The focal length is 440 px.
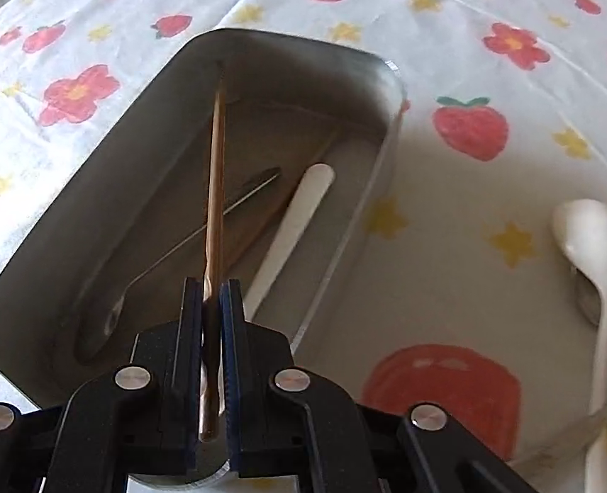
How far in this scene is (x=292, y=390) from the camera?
0.08m

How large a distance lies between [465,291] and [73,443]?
18.0 centimetres

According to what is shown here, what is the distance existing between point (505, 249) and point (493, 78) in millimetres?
130

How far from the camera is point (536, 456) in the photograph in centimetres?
15.9

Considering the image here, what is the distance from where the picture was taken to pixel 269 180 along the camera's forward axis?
23.3 centimetres

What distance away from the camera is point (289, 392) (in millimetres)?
82

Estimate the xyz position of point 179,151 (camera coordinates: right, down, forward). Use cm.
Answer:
(-7.2, -5.5, 24.2)

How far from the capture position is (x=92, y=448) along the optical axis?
6.0 centimetres

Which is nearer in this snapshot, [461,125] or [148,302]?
[148,302]

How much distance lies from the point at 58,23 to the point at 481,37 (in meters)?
0.39

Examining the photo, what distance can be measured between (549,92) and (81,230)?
0.31 metres

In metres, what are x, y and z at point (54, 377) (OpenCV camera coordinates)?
(-0.115, 0.068, 0.180)

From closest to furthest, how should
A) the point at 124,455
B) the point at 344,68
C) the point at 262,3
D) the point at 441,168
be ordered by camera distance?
the point at 124,455, the point at 344,68, the point at 441,168, the point at 262,3

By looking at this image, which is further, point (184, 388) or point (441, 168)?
point (441, 168)

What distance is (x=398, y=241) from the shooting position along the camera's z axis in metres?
0.21

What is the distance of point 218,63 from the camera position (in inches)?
9.16

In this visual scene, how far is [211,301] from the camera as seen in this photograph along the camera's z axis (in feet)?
0.38

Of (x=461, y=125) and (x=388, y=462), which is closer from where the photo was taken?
(x=388, y=462)

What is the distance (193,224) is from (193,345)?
136 millimetres

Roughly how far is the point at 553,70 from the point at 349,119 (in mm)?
176

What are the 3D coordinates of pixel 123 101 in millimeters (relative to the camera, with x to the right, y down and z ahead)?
(-124, -100, 273)

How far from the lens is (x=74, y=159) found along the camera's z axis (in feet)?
0.82

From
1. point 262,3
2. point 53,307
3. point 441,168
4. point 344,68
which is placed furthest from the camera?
point 262,3
